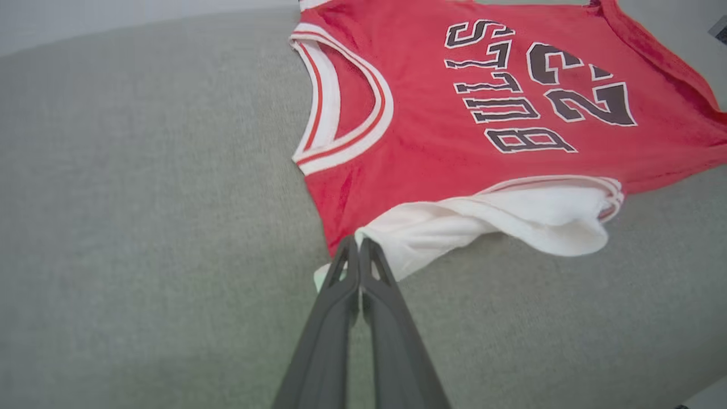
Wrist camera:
> Please tell me the depth of pixel (56, 136) as seen from the camera. Measure in cm. Number only.
21.4
> For this image, determine the depth of pixel (594, 42). Measure in cm. Number only.
30.7
> Based on this photo, what's the distance between pixel (285, 232) and pixel (56, 136), in cm? Number only.
21.1
> Report the depth value at pixel (381, 137). Measure in cm. Number only.
20.8
